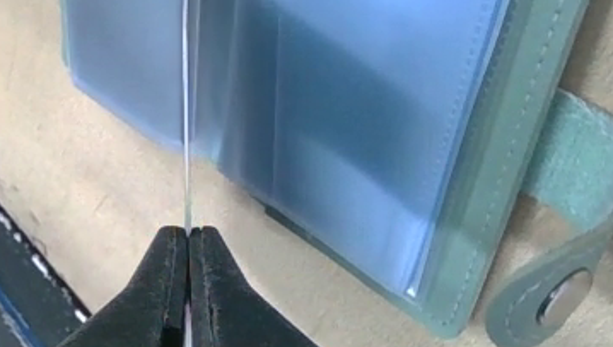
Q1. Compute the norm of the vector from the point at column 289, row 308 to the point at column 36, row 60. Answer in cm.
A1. 14.3 centimeters

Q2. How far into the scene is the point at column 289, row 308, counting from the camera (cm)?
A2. 21.7 centimeters

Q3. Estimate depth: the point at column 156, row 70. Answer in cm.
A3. 19.3 centimeters

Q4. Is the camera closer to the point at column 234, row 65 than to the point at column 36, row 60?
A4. yes

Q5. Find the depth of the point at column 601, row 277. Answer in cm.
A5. 14.4 centimeters

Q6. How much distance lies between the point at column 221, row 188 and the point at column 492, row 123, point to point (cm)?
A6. 10.0 centimeters

